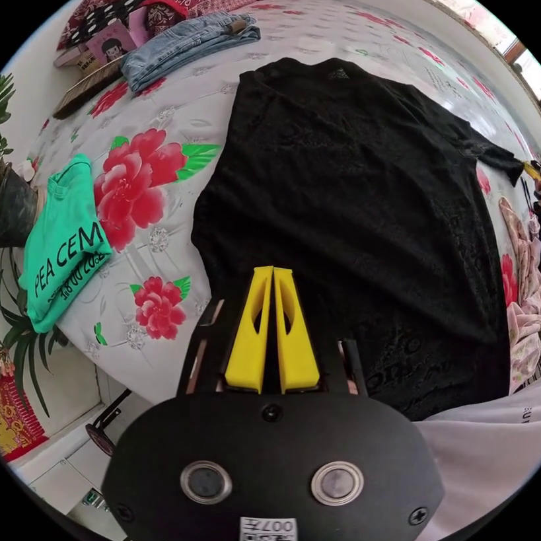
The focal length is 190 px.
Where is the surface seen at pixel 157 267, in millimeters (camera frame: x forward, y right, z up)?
(233, -159, 4)

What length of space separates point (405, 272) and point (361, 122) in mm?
252

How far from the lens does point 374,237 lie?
0.707 feet

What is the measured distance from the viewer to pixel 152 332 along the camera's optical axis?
0.739 ft

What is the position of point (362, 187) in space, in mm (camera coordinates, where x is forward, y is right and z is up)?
(217, 124, 112)

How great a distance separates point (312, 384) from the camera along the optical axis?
60mm

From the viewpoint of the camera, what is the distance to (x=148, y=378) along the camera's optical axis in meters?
0.220

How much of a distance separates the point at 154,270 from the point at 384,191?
13.51 inches

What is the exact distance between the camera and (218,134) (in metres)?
0.236

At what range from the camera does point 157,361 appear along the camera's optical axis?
0.221 metres

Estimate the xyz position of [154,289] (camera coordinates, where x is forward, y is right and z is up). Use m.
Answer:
(0.231, -0.163, -0.027)

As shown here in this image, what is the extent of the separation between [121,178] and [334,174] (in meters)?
0.350

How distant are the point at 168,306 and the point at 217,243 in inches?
4.37

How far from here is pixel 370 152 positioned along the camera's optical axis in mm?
220

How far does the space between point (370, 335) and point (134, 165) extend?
1.494 ft

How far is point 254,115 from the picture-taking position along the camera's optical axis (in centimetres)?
21.8

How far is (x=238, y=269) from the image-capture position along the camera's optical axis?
220mm

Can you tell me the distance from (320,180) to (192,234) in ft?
0.580
